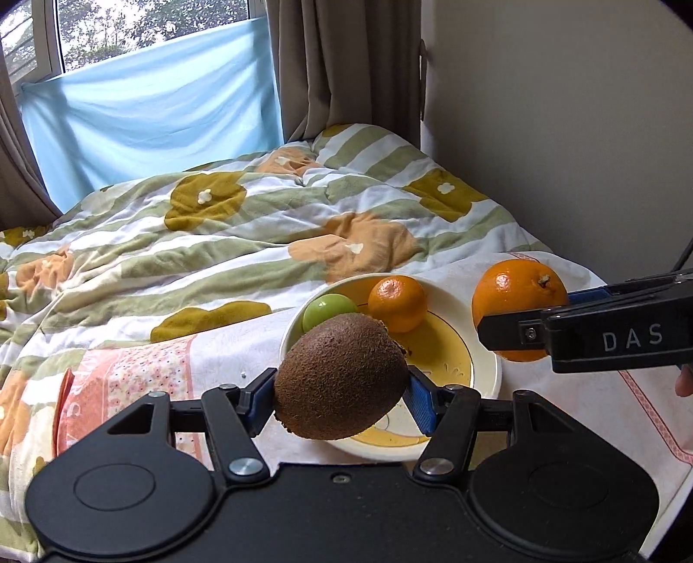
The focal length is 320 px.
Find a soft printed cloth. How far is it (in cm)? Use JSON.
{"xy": [160, 259], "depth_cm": 68.7}
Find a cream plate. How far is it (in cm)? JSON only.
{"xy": [444, 347], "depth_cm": 30.9}
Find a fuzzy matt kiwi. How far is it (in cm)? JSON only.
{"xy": [345, 374], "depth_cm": 11.9}
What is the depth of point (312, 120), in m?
1.080
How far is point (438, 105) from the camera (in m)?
1.127
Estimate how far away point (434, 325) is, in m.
0.326
